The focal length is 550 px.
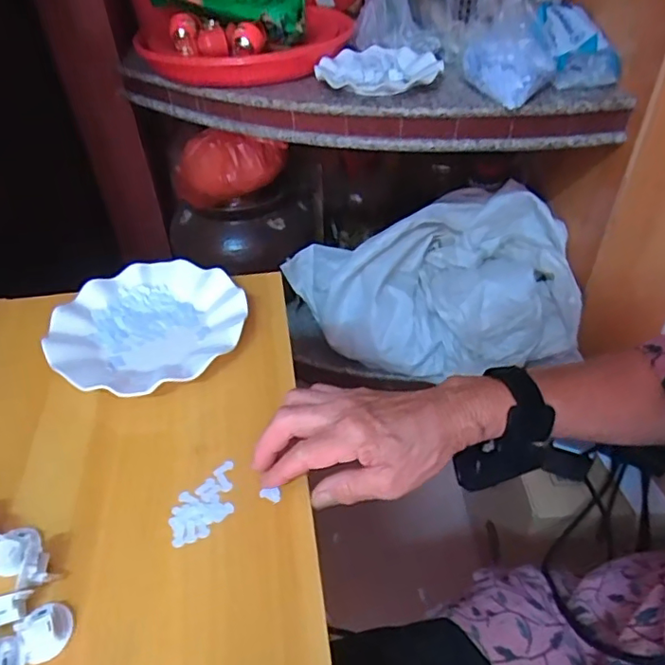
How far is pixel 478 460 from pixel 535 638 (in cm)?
13.1

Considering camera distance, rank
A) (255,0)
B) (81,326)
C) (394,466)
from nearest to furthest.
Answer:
1. (394,466)
2. (81,326)
3. (255,0)

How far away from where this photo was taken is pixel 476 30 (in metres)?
0.787

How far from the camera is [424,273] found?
106.8 cm

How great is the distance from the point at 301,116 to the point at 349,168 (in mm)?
406

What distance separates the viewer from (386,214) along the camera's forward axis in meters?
1.308

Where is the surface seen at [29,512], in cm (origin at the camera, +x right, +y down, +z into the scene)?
(-22.3, 13.3, 40.5)

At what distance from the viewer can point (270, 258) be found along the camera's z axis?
3.595 feet

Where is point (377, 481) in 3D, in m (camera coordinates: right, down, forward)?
(0.031, 0.102, 0.375)

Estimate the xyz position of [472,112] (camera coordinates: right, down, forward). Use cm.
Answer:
(18.6, -29.4, 73.3)

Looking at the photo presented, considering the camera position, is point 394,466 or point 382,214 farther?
point 382,214

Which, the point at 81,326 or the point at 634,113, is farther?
the point at 634,113

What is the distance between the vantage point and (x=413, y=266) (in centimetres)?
105.1

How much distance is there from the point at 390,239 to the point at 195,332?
0.549m

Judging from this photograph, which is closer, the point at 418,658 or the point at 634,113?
the point at 418,658

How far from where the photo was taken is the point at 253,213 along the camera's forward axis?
106.6 cm

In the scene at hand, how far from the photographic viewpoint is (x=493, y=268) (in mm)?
967

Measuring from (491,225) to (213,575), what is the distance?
822 millimetres

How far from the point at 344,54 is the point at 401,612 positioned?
34.27 inches

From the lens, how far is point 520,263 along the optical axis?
0.930 metres

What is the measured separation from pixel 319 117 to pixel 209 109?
0.194 meters

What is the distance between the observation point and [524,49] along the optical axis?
0.727 metres

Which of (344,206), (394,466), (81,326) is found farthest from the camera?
(344,206)
